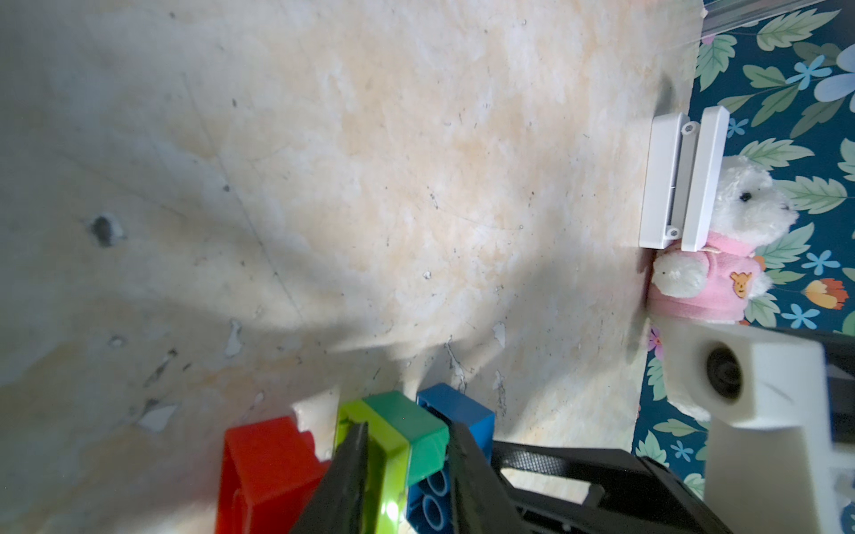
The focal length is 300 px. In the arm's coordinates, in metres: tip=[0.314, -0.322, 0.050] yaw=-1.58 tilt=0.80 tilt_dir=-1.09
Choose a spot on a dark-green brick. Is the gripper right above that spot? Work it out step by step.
Dark-green brick: at (417, 416)
Spot straight below the gripper: (396, 425)
Gap right in the picture ≈ 0.013 m
Gap up in the picture ≈ -0.005 m, ignoring height (the point only appears above the landing spot because of the viewpoint)
Picture right, in the arm's axes = (cos(yaw), sin(yaw)) = (cos(-1.58), sin(-1.58)) = (-0.009, -1.000)
Picture up, in the arm's axes = (-sin(yaw), cos(yaw)) = (1.000, -0.009)
Move = gap right * picture right + gap up * picture up = 0.013 * (-0.009, -1.000) + (-0.005) * (1.000, -0.009) = (-0.005, -0.013) m
Goal = tip + move = (0.314, -0.322) + (-0.005, -0.013) = (0.309, -0.335) m
Length of the move = sqrt((-0.005)^2 + (-0.013)^2) = 0.014 m
Lined up (within 0.02 m)? 0.014 < 0.02, so yes
